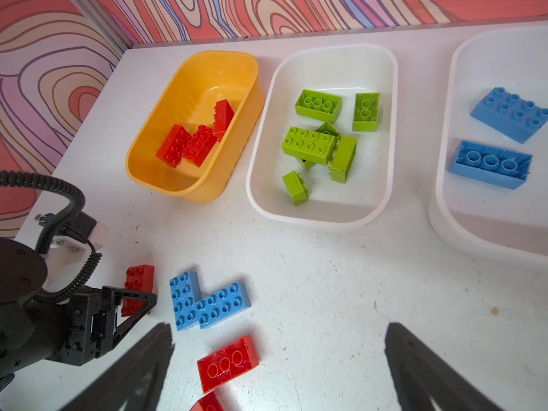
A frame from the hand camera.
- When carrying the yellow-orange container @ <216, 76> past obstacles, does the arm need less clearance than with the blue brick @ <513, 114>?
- No
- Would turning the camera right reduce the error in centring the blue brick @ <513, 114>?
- Yes
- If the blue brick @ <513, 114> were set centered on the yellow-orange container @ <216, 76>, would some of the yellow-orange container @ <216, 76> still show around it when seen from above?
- Yes
